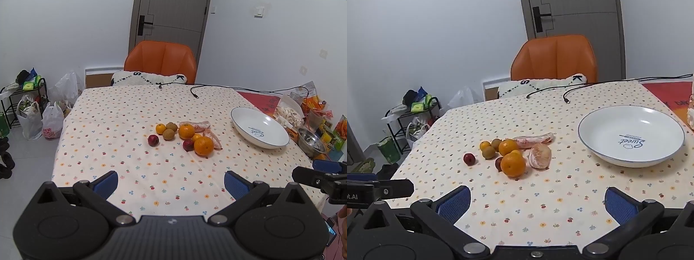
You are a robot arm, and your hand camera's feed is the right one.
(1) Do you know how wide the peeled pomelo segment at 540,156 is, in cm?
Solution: around 4.1 centimeters
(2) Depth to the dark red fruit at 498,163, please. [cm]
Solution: around 37.7 centimeters
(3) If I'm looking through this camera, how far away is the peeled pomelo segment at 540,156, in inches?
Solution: around 14.8 inches
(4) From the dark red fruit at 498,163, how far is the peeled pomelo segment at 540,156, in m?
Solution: around 0.077 meters
